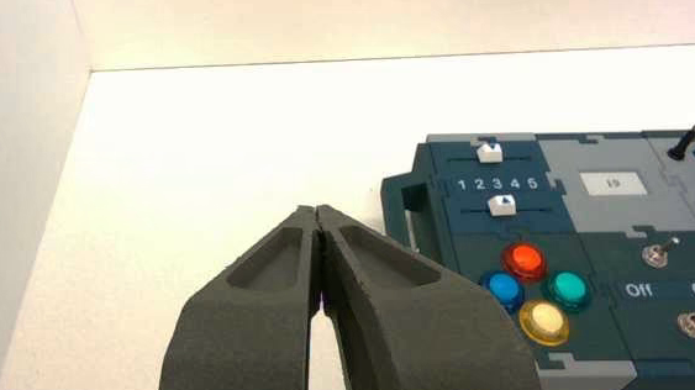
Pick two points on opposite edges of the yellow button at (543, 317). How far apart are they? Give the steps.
True span: about 2.9 cm
Opposite edges: (543, 301), (543, 344)
Span in the image = 344 - 301 = 43 px
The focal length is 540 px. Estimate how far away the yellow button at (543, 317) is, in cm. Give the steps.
Distance = focal length * true span / span in the image = 540 * 2.9 / 43 = 36.4 cm
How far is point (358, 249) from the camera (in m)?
0.11
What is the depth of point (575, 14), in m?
0.67
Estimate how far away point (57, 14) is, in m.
0.61
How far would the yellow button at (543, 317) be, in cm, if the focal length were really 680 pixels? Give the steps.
Distance = focal length * true span / span in the image = 680 * 2.9 / 43 = 45.9 cm
